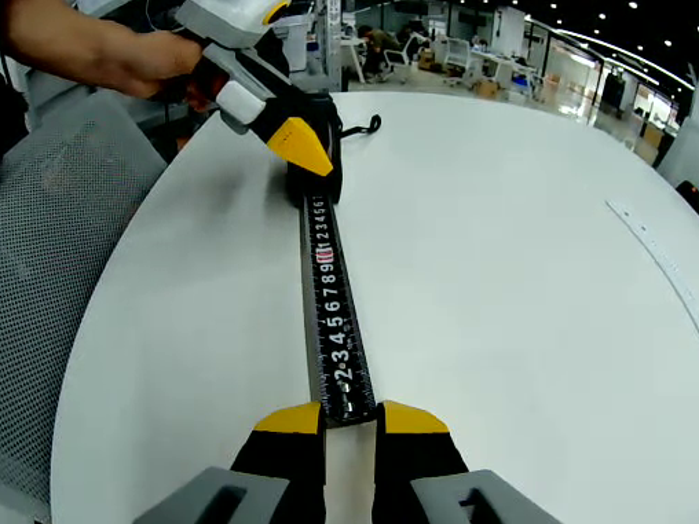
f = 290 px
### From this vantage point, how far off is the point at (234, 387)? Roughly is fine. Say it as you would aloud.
thirteen centimetres

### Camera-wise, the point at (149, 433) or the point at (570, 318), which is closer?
the point at (149, 433)

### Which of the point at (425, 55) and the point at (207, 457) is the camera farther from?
the point at (425, 55)

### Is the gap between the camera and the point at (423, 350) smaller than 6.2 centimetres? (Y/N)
N

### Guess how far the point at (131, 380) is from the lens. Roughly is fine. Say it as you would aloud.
thirteen centimetres

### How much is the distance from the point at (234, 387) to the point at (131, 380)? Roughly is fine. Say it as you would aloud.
seven centimetres

